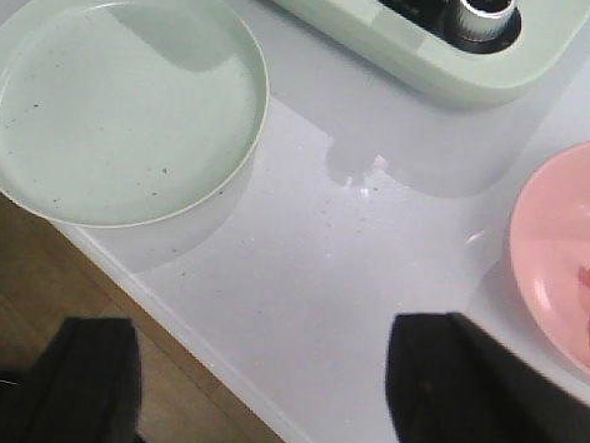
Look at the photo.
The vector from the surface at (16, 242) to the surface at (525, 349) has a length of 102.3cm.
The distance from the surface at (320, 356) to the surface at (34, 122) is 22.7cm.
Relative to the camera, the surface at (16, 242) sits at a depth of 114.2cm.
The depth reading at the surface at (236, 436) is 104.0cm.
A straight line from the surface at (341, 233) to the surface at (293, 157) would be 5.8cm long.
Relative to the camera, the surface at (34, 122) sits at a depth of 37.8cm.
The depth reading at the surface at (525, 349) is 35.6cm.
